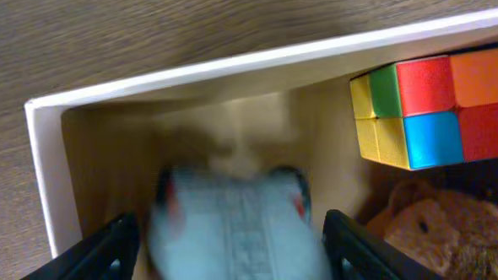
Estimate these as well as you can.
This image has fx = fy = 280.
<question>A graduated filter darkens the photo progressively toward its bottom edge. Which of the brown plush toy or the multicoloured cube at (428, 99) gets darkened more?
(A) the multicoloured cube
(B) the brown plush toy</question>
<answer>B</answer>
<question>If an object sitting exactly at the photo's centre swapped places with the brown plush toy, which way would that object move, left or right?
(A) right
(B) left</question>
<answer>A</answer>
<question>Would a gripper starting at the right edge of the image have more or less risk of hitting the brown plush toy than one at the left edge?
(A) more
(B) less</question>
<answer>A</answer>
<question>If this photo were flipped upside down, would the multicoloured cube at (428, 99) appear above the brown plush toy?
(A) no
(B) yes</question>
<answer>A</answer>
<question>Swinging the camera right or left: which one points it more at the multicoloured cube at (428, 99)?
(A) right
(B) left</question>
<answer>A</answer>
